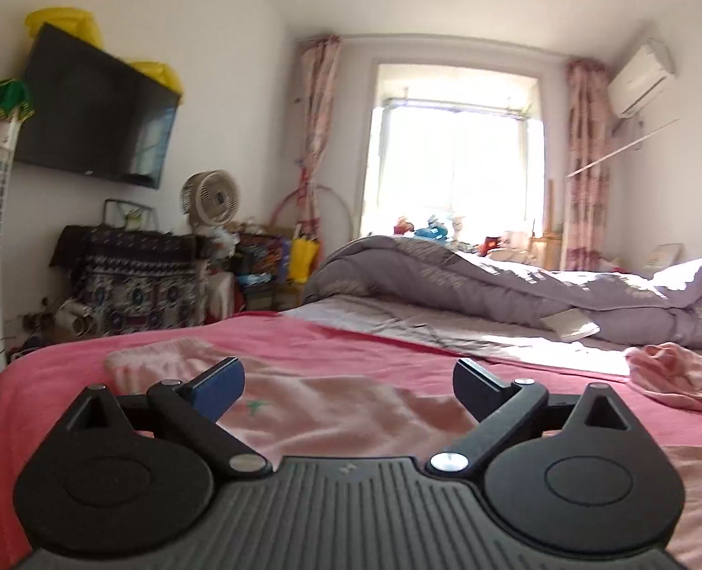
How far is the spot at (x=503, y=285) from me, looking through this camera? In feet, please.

Roughly 3.4 feet from the viewpoint.

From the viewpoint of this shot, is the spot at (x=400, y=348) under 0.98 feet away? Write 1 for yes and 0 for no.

0

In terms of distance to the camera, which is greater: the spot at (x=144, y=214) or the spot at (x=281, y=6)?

It would be the spot at (x=281, y=6).

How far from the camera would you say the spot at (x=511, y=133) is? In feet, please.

The camera is 9.6 feet from the spot at (x=511, y=133).

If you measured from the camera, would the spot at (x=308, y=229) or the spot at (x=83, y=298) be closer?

The spot at (x=83, y=298), it seems.

